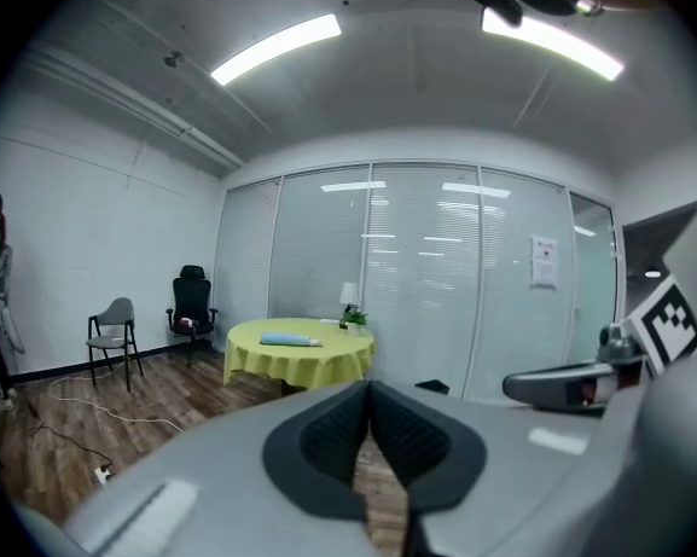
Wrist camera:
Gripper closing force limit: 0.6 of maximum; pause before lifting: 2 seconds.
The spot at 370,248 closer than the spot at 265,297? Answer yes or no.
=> yes
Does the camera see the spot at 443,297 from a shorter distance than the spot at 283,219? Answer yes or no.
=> yes
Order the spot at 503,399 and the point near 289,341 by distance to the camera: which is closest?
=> the point near 289,341
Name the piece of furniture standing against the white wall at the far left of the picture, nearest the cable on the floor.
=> A grey chair
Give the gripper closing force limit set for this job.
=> 0.6 of maximum
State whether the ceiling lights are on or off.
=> The ceiling lights are on.
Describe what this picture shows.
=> A wide-angle view past a gripper's dark fingers shows a room with a wooden floor, two chairs, a round table with a yellow-green cloth, and a glass partition wall.
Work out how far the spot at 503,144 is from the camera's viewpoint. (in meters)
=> 1.33 meters
